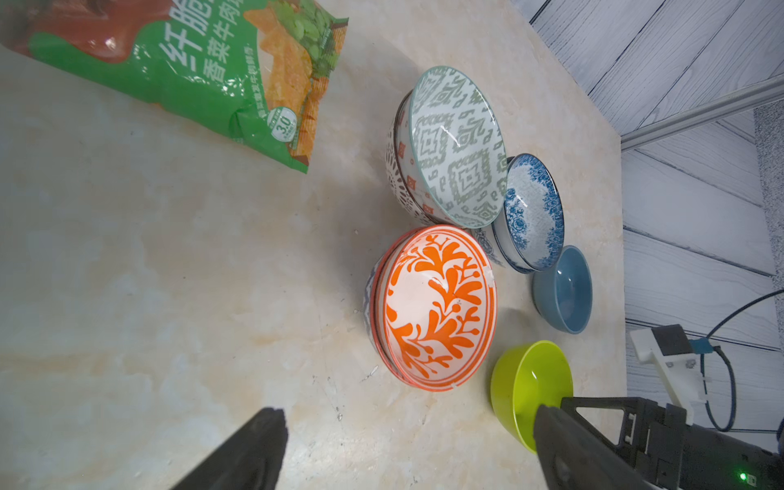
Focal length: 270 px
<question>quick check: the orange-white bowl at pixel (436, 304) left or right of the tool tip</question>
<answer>right</answer>
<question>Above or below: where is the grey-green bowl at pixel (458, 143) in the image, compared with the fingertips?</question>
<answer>above</answer>
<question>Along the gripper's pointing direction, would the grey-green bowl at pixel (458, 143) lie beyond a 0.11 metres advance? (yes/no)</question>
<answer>yes</answer>
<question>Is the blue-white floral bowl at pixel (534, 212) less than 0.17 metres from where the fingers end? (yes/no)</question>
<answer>no</answer>
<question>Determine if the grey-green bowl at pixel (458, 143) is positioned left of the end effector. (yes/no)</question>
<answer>no</answer>
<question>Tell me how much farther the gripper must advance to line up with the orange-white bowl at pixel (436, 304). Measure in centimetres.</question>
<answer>14</answer>
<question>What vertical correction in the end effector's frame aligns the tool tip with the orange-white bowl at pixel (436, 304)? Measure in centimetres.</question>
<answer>6 down</answer>
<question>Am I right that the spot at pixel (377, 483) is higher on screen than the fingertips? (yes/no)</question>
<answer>no</answer>
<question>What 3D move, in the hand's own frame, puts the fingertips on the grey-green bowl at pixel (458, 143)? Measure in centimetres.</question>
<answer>6 right, 6 up and 22 forward</answer>
